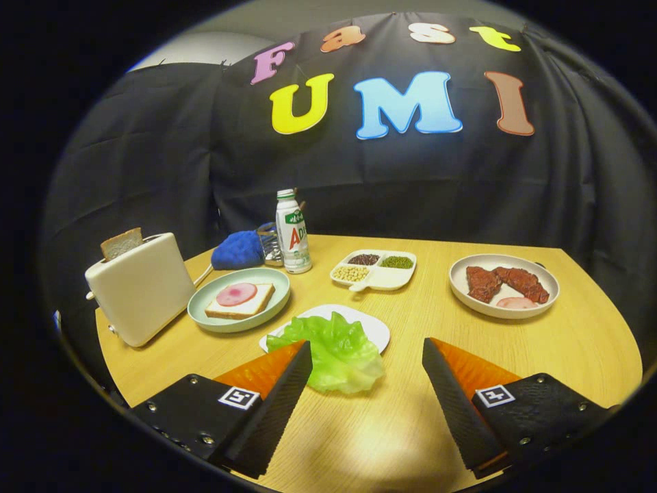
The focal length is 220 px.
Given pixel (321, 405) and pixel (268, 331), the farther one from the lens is pixel (268, 331).
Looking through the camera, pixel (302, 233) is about 498 millimeters away.
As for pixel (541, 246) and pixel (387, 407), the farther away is pixel (541, 246).
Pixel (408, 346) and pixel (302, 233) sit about 345 millimeters from each other.
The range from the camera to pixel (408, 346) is 251 millimeters.
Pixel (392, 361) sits 232 millimeters from the camera.
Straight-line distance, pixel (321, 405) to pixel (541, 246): 741 millimeters.
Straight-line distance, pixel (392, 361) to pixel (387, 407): 75 millimeters.
